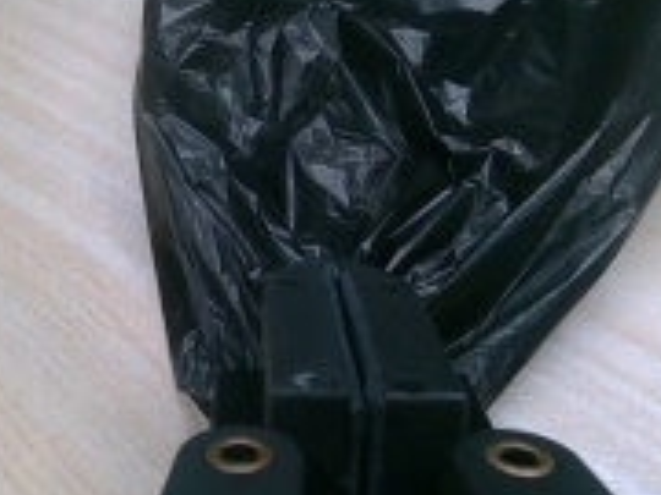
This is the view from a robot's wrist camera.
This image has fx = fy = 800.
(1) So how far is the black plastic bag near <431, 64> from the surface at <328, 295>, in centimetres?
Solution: About 4.8 cm.
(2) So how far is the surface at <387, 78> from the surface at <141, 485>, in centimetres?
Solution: About 6.8 cm.
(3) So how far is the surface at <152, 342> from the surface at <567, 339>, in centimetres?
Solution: About 5.5 cm.
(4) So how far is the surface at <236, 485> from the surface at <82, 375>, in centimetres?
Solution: About 5.8 cm.
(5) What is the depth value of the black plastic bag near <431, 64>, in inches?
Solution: About 4.7 in.
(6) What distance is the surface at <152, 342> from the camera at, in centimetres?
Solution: About 10.8 cm.
